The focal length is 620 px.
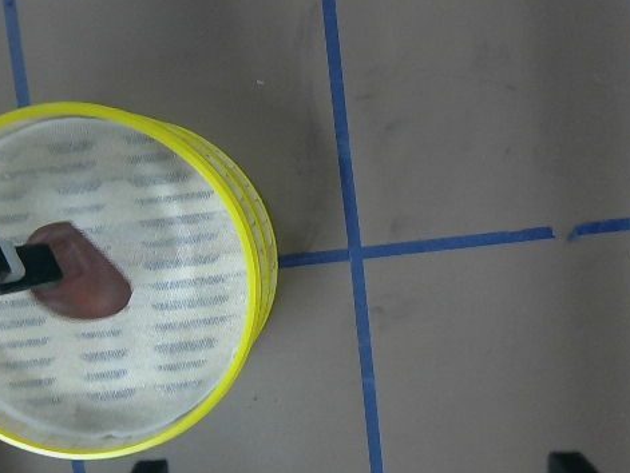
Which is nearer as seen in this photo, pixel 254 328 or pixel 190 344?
pixel 254 328

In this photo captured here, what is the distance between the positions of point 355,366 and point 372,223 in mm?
116

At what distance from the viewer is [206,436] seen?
50.6cm

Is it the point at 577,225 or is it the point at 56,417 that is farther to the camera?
the point at 577,225

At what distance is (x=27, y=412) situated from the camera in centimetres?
40.9

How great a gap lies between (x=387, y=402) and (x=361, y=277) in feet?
0.345

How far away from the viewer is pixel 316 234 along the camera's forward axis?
0.486 metres

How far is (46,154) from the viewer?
1.287ft

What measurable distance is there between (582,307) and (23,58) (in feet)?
1.567

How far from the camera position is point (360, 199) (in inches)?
19.00

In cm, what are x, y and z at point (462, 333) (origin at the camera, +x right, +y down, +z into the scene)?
(11.7, 7.7, 49.3)

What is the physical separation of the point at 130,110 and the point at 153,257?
0.460 ft

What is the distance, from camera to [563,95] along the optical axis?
0.471 metres

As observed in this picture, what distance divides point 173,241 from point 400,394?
8.91 inches

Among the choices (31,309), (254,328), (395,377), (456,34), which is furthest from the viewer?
(395,377)

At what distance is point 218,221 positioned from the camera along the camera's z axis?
1.303ft

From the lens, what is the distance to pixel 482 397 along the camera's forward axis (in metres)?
0.498

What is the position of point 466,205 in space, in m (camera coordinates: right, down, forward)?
(0.118, -0.024, 0.482)

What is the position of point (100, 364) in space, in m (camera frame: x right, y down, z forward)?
(-0.142, 0.085, 0.410)

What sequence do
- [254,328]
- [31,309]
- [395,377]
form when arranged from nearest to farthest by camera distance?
[254,328], [31,309], [395,377]

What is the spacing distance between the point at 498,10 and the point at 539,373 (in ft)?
0.936

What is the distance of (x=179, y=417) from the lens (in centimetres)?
39.6

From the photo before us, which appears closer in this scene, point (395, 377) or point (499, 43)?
point (499, 43)
